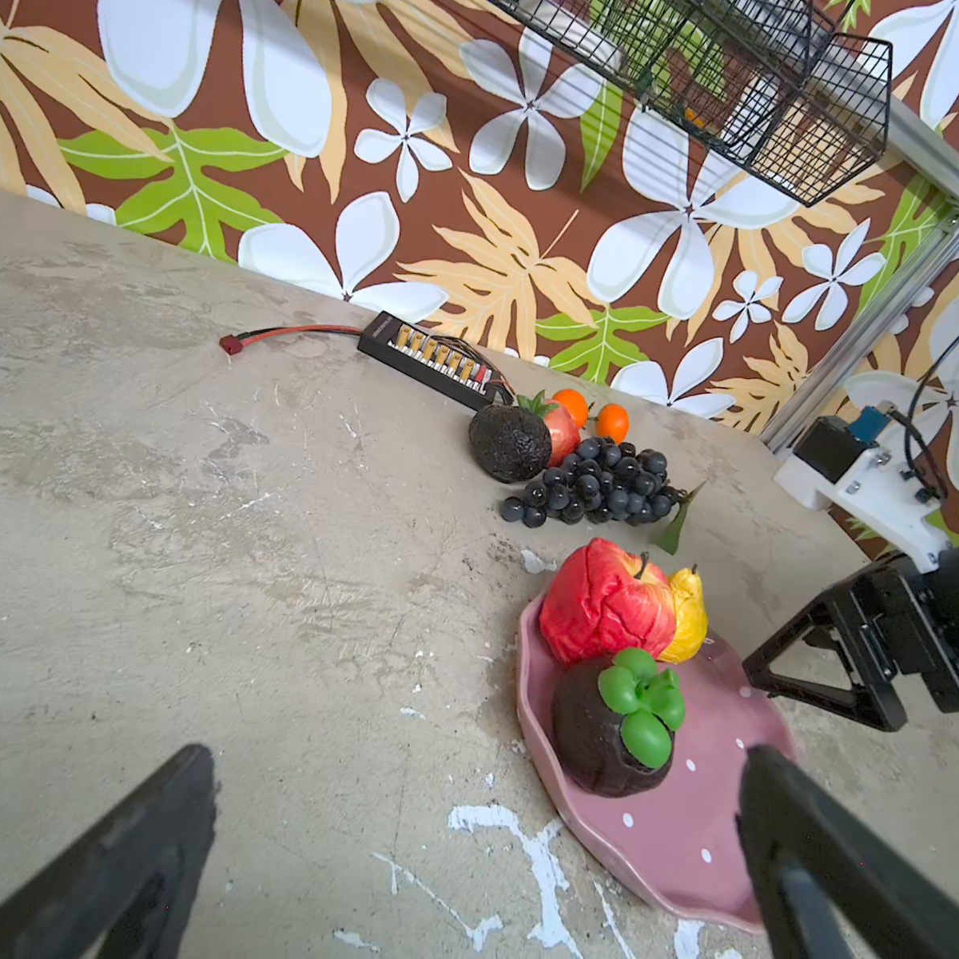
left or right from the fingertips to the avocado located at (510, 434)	Right.
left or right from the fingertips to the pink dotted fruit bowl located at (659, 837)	Right.
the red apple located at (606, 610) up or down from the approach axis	Down.
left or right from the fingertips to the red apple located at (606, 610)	Right.
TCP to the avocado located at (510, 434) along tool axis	12.8 inches.
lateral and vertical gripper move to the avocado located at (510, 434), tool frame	Right 1.0 inches and down 3.0 inches.
